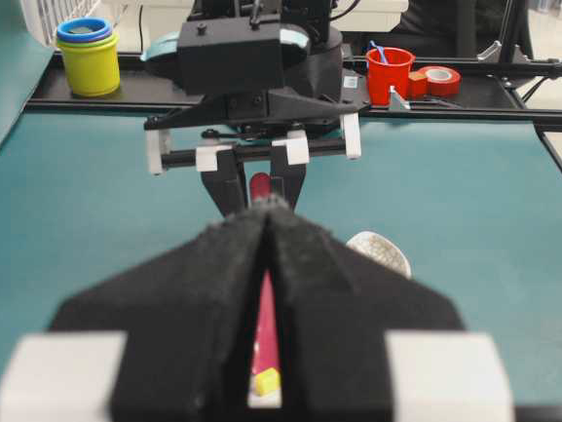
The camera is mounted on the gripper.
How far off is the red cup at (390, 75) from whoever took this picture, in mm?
793
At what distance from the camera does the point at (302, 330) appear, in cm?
6.2
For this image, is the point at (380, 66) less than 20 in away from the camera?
No.
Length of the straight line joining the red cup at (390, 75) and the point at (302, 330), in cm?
76.7
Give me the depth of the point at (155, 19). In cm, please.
129.7
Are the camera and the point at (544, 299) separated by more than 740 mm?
No.
